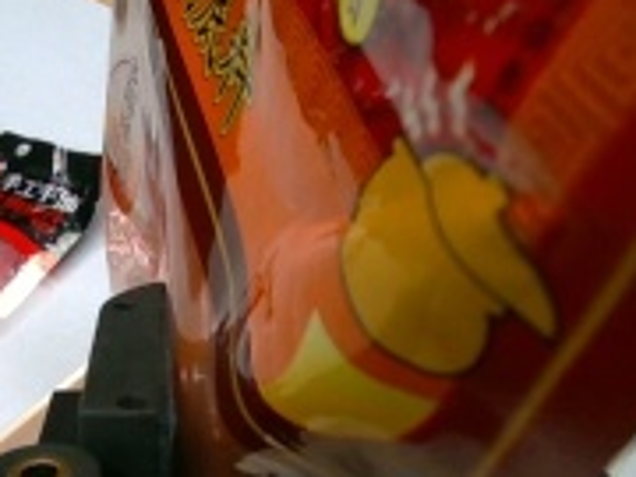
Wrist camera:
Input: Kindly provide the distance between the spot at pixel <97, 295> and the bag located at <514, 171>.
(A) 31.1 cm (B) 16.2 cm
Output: (A) 31.1 cm
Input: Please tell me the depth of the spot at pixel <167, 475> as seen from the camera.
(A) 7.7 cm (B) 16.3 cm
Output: (A) 7.7 cm
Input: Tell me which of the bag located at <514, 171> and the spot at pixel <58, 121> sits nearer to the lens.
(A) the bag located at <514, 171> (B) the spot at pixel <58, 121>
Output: (A) the bag located at <514, 171>
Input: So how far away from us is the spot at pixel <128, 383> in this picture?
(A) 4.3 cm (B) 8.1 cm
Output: (B) 8.1 cm
